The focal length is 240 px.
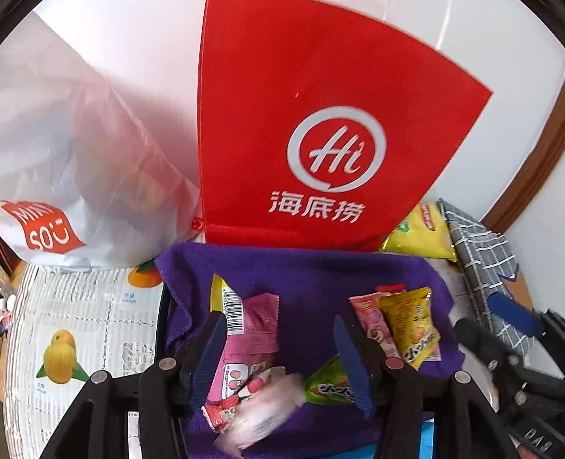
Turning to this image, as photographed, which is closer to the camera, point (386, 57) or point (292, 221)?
point (386, 57)

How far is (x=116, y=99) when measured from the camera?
0.153 metres

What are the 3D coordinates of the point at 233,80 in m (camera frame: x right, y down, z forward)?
(-0.031, -0.099, 0.137)

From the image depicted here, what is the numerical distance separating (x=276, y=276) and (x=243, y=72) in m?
0.207

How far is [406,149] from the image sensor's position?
0.184 meters

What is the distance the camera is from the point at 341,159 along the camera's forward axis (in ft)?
0.637

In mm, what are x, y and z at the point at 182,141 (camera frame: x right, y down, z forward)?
(-129, -118, 284)

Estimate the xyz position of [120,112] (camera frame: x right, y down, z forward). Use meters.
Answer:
(-0.140, -0.107, 0.161)

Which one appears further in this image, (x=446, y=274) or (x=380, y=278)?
(x=446, y=274)

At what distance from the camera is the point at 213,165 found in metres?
0.191

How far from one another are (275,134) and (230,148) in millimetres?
36

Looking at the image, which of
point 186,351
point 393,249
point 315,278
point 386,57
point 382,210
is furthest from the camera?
point 393,249

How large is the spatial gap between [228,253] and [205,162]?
3.99 inches

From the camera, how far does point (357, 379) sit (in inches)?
2.92

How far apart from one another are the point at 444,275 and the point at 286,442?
0.345 metres

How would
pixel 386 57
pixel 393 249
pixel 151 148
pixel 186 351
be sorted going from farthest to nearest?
pixel 393 249
pixel 151 148
pixel 386 57
pixel 186 351

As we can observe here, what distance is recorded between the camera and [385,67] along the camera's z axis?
12.9 cm

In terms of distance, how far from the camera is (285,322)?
0.240 metres

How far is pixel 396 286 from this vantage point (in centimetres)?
28.8

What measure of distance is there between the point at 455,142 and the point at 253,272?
0.248 m

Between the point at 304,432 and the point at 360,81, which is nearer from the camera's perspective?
the point at 360,81

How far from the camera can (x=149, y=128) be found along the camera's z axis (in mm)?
259

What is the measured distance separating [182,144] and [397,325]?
33.3cm
